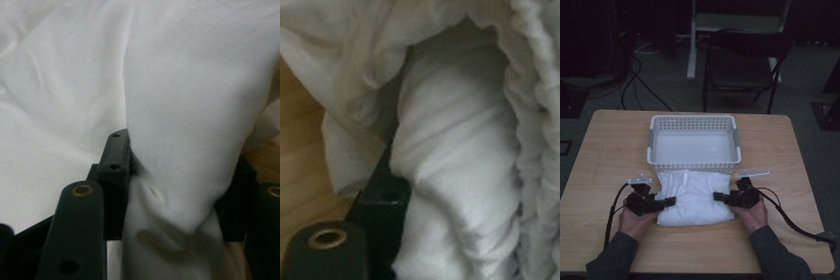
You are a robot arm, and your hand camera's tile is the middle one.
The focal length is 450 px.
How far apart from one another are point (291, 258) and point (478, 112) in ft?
0.13

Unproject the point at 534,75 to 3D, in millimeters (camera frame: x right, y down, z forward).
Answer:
(19, -11, 71)

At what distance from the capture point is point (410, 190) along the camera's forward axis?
8.2 cm

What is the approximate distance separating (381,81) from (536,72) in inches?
1.31

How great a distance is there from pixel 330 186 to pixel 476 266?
0.156 ft

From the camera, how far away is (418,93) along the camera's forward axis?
0.282ft

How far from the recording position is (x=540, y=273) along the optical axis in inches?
3.07

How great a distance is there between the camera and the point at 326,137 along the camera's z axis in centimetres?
11.6

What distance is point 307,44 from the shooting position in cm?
10.1

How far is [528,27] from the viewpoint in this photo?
0.07m

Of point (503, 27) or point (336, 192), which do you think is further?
point (336, 192)

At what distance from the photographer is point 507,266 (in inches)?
3.15

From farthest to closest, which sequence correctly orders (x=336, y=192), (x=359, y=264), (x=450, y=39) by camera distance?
(x=336, y=192) > (x=450, y=39) > (x=359, y=264)

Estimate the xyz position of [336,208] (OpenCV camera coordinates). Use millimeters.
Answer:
(-20, 17, 113)

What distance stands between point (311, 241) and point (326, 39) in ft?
0.15

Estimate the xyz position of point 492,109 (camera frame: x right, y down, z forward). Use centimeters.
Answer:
(1.4, -0.6, 8.2)

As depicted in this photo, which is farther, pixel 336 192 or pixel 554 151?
pixel 336 192

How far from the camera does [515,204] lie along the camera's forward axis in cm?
7.9

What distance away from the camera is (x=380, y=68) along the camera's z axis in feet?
0.29

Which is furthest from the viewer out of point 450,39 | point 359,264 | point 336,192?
point 336,192

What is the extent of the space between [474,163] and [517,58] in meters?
0.02

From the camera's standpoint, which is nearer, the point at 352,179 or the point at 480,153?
the point at 480,153
